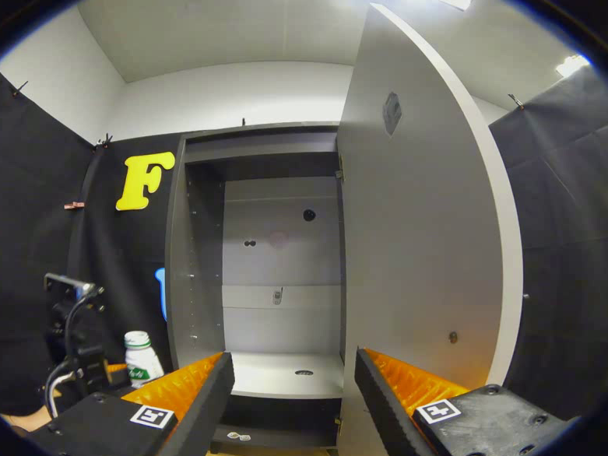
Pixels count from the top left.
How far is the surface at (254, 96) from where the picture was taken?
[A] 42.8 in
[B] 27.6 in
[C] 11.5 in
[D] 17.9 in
A
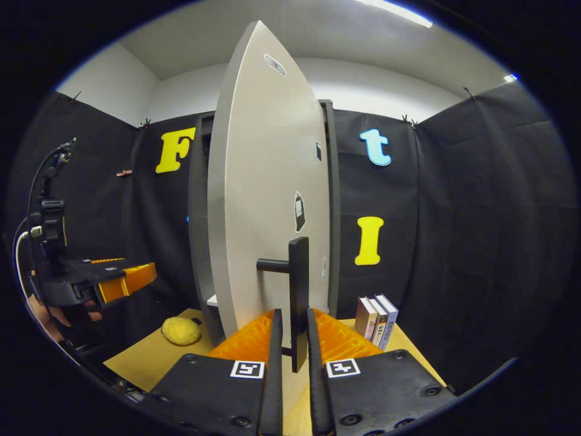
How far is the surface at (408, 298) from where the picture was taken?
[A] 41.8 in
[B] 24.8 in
A
